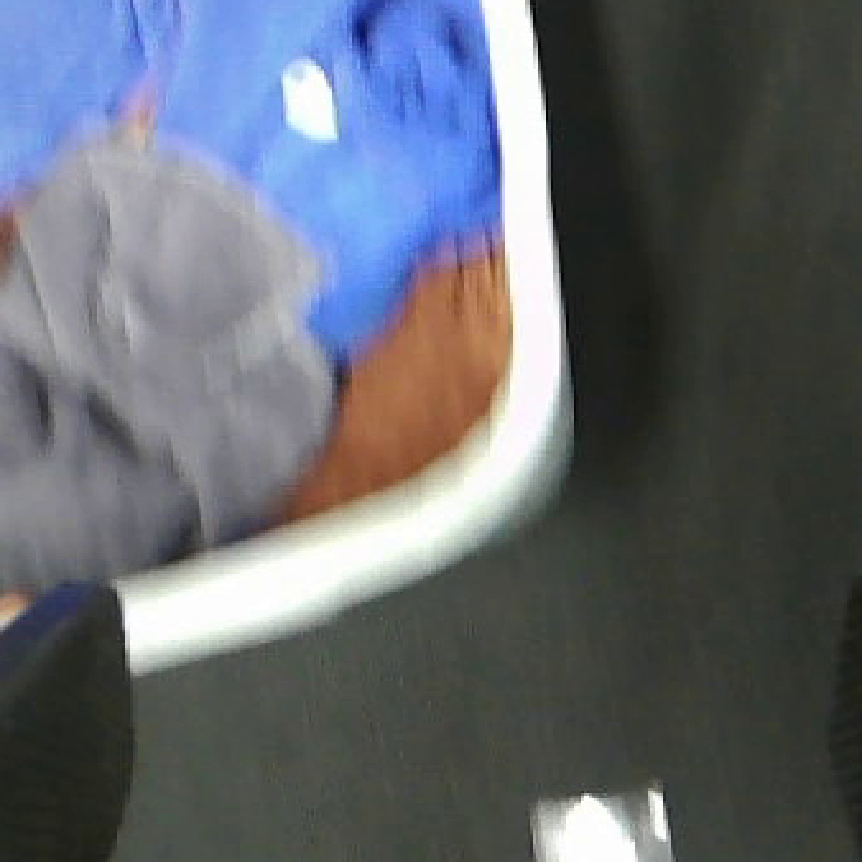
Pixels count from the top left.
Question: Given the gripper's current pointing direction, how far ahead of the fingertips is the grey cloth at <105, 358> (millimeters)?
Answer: 284 mm

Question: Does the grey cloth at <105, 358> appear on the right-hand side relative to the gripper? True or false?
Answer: false

